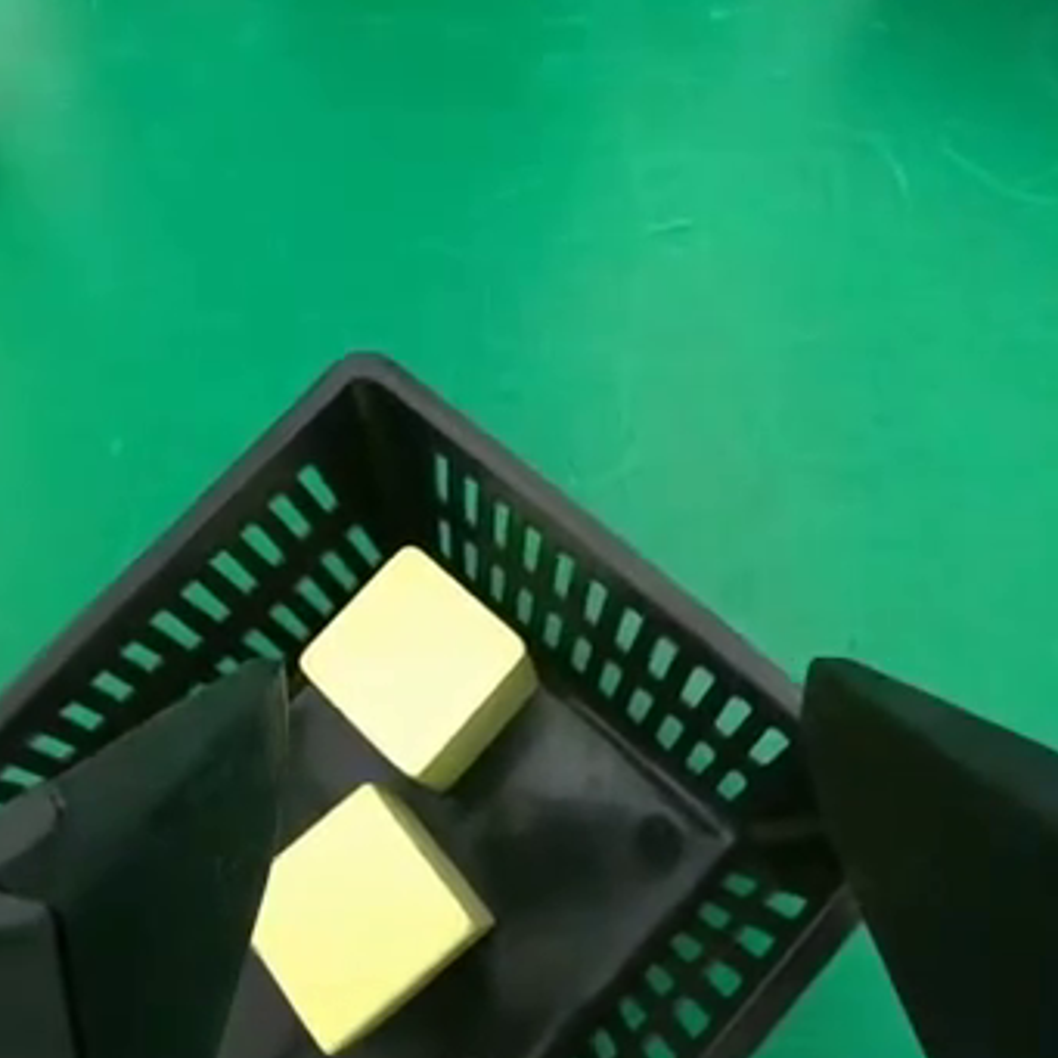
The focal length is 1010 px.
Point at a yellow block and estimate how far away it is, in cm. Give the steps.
Location: (370, 913)
Endpoints: (294, 845), (415, 990)
Span in pixels = sqrt((415 - 294)**2 + (990 - 845)**2) = 189 px
Actual span ~ 2.9 cm
Depth = focal length * actual span / span in pixels = 1010 * 2.9 / 189 = 15.5 cm
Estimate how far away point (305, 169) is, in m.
0.26
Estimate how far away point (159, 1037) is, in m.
0.07
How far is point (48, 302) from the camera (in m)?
0.26
